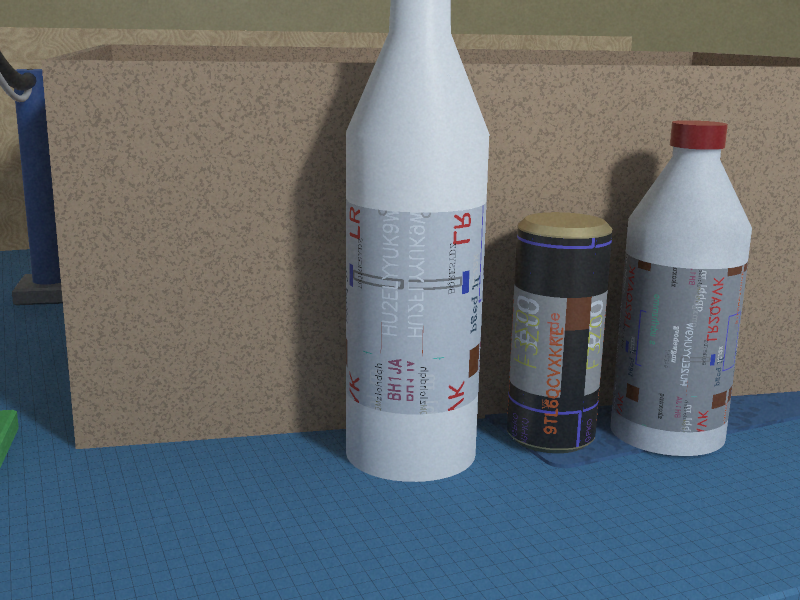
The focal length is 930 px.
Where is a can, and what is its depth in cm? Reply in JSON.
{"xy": [558, 330], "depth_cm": 51.8}
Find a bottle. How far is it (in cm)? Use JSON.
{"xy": [682, 301], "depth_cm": 51.8}
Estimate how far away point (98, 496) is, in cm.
49.0
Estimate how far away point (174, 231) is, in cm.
52.1
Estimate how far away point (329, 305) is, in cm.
55.3
